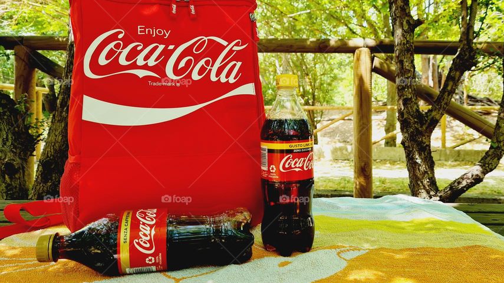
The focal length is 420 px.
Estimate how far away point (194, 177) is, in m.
0.567
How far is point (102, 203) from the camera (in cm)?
53.5
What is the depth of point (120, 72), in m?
0.555
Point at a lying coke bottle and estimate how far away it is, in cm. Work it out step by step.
Position in the image: (154, 242)
Opposite edges: (35, 251), (253, 235)
Size in pixels = sqrt((253 - 35)^2 + (251 - 235)^2) = 219 px
Physical size: about 24.2 cm
Depth = focal length * physical size / size in pixels = 420 * 24.2 / 219 = 46.4 cm
